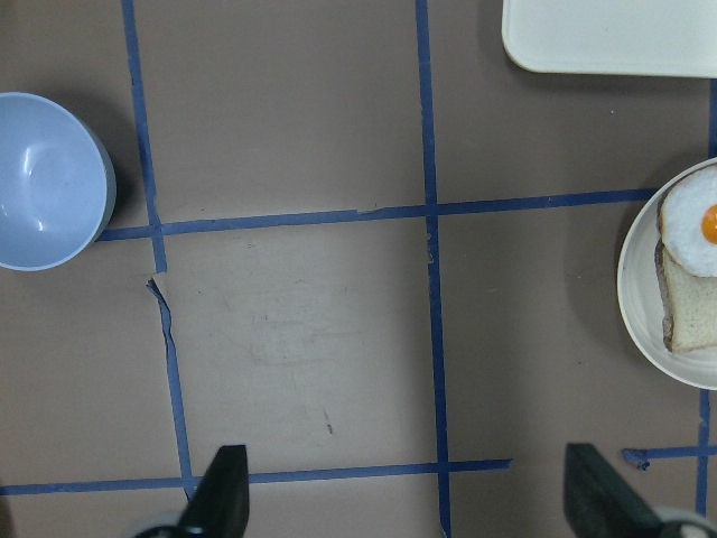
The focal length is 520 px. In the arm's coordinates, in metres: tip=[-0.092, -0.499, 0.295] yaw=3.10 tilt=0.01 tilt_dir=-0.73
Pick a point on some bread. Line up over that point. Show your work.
Bread: at (688, 294)
Spot straight below the gripper: (381, 298)
Error right in the image ~ 0.258 m
Error up in the image ~ 0.002 m
Image right, in the arm's axes = (cos(yaw), sin(yaw)) = (cos(3.10), sin(3.10)) = (-0.999, 0.042)
Image up, in the arm's axes = (-sin(yaw), cos(yaw)) = (-0.042, -0.999)
Move = error right * image right + error up * image up = 0.258 * (-0.999, 0.042) + 0.002 * (-0.042, -0.999) = (-0.258, 0.009) m
Goal = tip + move = (-0.092, -0.499) + (-0.258, 0.009) = (-0.350, -0.490) m
Distance to move = sqrt((-0.258)**2 + 0.009**2) = 0.258 m
Lined up before the move (within 0.02 m)? 0.258 >= 0.02, so no
